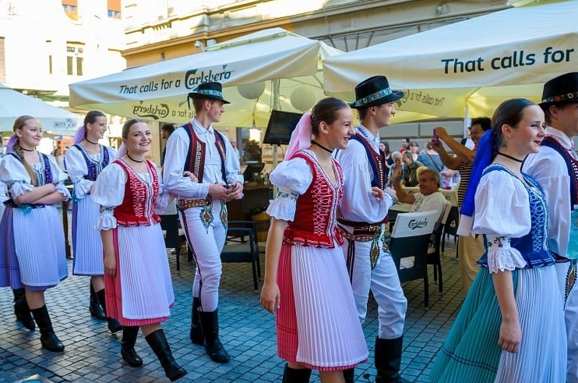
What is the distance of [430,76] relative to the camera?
4.25 meters

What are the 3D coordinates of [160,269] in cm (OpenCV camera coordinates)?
(-95, 58, 388)

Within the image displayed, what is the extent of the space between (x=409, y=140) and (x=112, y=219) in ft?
35.7

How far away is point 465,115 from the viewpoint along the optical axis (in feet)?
27.3

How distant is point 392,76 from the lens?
14.4 feet

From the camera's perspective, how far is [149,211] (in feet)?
12.8

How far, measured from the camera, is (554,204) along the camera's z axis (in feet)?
8.79

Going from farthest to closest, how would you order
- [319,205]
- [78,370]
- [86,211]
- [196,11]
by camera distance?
1. [196,11]
2. [86,211]
3. [78,370]
4. [319,205]

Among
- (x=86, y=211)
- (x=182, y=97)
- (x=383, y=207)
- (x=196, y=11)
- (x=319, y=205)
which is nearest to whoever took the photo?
(x=319, y=205)

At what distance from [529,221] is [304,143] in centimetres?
122

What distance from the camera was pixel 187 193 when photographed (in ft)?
13.5

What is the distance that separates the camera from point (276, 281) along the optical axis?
2796 mm

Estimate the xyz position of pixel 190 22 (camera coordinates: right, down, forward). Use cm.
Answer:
(-330, -566, 1759)

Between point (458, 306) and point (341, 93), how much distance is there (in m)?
3.15

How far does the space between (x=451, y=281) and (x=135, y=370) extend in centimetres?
413

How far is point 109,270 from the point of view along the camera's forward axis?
372cm

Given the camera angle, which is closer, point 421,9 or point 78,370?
point 78,370

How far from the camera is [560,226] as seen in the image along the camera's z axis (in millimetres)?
2659

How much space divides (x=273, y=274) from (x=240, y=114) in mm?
6957

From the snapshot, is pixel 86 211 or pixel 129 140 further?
pixel 86 211

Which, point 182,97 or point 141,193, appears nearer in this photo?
point 141,193

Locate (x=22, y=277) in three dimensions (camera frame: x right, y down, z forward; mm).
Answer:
(-2365, 759, 4600)

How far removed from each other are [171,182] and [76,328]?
211 cm
